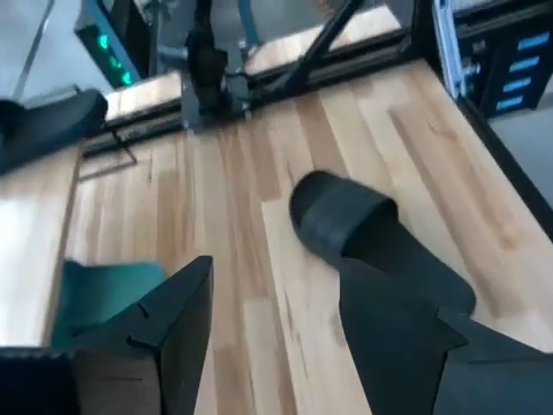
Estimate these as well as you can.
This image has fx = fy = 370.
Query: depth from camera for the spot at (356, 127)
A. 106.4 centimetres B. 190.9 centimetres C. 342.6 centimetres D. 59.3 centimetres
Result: D.
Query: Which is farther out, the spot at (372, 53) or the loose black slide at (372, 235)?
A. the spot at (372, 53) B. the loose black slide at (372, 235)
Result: A.
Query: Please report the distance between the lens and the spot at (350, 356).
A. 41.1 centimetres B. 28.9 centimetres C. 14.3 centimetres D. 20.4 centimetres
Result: A.
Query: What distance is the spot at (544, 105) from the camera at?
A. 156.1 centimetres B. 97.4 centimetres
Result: A.
